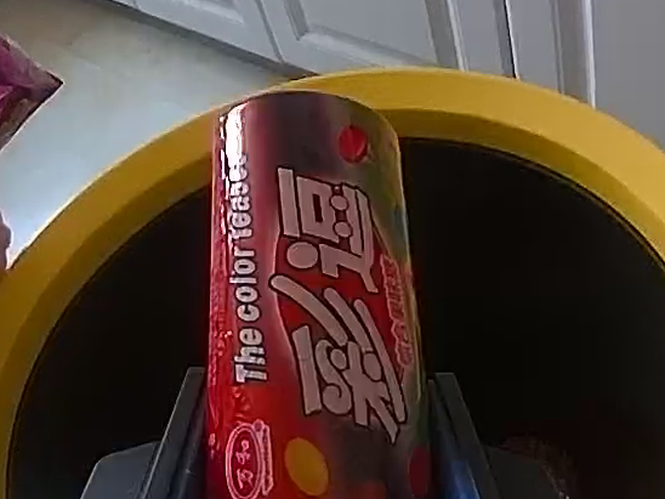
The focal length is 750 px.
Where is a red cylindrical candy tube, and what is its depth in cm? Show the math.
Position in the image: (313, 362)
Endpoints: (206, 385), (421, 372)
Size in the image = sqrt((421 - 206)^2 + (385 - 372)^2) = 215 px
Real size ≈ 3.1 cm
Distance = focal length * real size / size in the image = 750 * 3.1 / 215 = 10.8 cm
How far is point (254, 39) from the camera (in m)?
1.062
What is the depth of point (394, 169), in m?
0.126
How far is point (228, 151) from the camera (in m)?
0.124
